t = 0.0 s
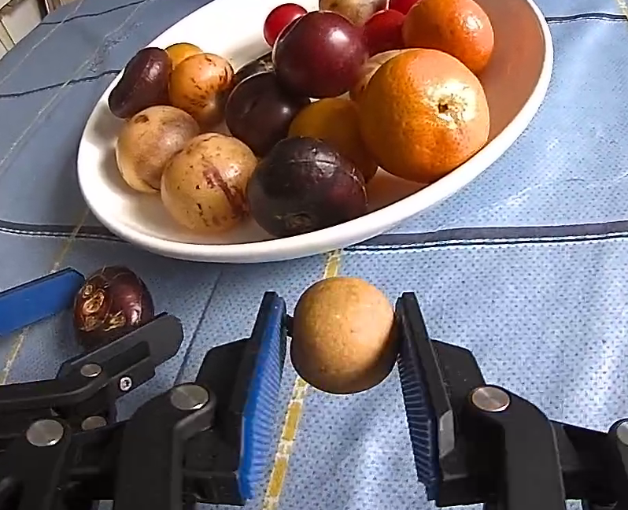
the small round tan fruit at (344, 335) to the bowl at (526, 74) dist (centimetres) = 14.8
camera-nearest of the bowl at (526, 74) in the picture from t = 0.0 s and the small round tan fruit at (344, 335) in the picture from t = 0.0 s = small round tan fruit
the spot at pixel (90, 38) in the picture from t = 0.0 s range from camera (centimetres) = 45.9
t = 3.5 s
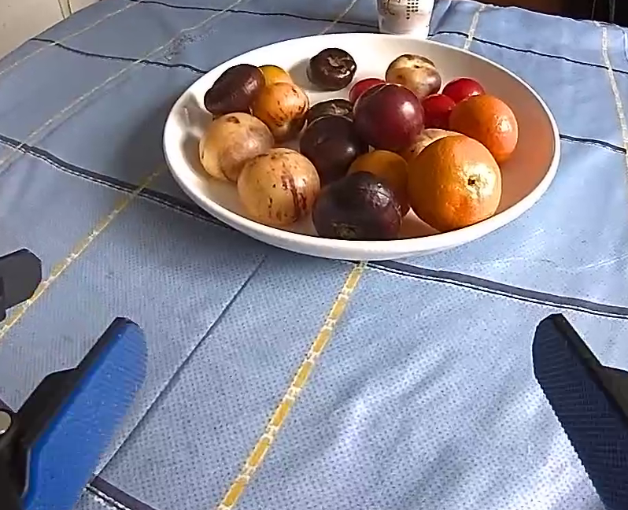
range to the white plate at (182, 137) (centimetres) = 30.3
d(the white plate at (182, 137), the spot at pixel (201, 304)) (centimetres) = 12.1
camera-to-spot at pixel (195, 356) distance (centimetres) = 22.3
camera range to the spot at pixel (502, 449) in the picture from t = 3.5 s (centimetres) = 18.1
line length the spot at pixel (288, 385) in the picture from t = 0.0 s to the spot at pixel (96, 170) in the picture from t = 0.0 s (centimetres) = 15.0
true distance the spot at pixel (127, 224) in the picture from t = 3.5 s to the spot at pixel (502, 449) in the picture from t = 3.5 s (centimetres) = 24.1
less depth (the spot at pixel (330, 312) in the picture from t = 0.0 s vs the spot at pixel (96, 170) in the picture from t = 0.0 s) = spot at pixel (330, 312) in the picture from t = 0.0 s
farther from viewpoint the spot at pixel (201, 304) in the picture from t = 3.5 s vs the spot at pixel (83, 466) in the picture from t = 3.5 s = spot at pixel (201, 304) in the picture from t = 3.5 s
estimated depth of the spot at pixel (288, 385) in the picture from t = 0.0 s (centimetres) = 17.0
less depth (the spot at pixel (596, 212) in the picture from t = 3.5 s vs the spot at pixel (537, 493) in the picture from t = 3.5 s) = spot at pixel (537, 493) in the picture from t = 3.5 s
